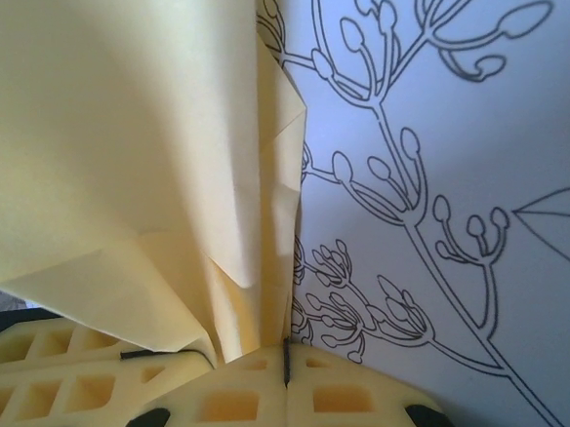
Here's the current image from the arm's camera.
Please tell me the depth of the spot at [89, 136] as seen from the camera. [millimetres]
60

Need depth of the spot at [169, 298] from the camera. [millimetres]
81

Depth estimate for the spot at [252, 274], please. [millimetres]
76

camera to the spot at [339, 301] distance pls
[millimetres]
77

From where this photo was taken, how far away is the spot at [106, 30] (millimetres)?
55

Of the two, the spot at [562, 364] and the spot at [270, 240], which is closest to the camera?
spot at [562, 364]

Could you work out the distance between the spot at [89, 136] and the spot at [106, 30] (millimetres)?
16

